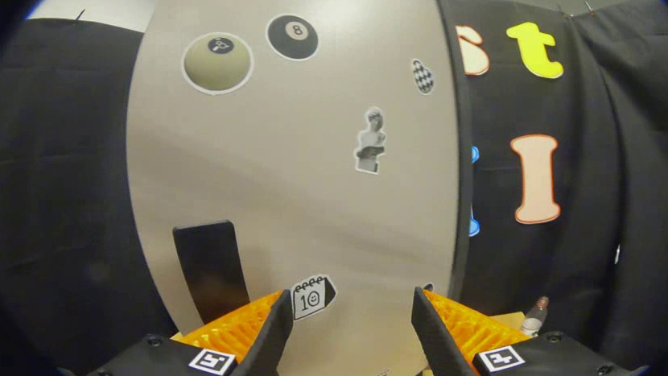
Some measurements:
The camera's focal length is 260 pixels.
Say the depth of the surface at 533,154. Answer: 67.0 cm
Tell me the distance from the viewpoint to the small bottle near 535,316. Answer: 47.5 cm
Camera-to-surface at 545,260 range? Answer: 66.5 cm
